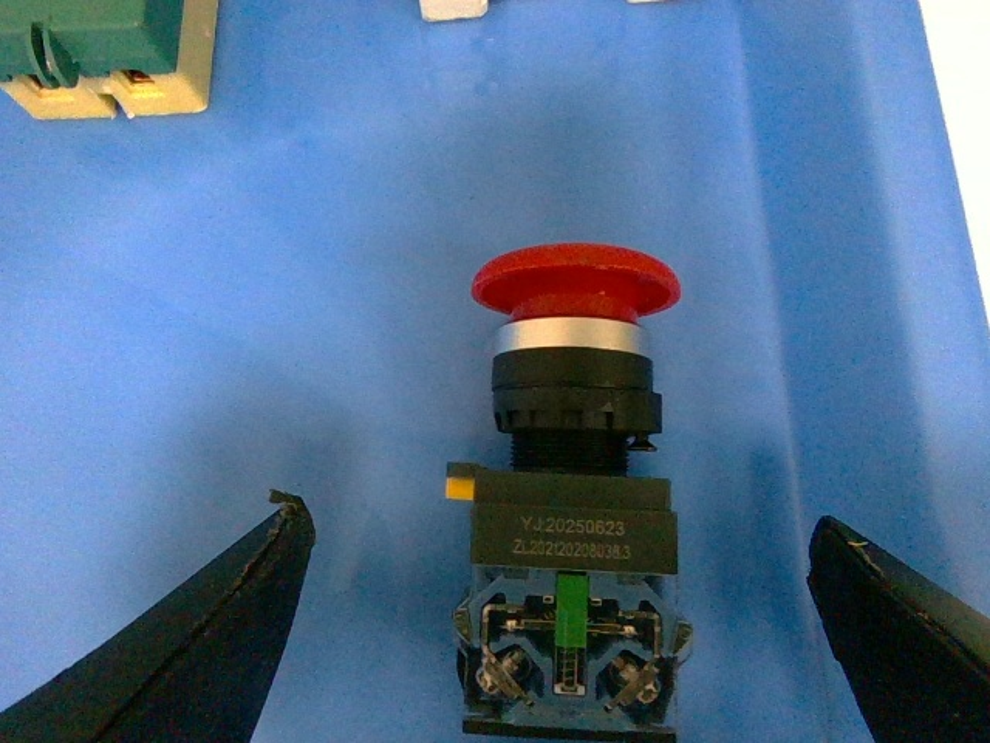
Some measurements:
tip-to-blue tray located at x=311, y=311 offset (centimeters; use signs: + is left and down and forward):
5, -1, 5
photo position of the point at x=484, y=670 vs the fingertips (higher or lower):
lower
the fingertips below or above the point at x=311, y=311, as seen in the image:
below
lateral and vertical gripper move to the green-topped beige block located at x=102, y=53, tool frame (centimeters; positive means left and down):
9, -6
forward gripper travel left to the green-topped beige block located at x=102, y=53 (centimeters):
7
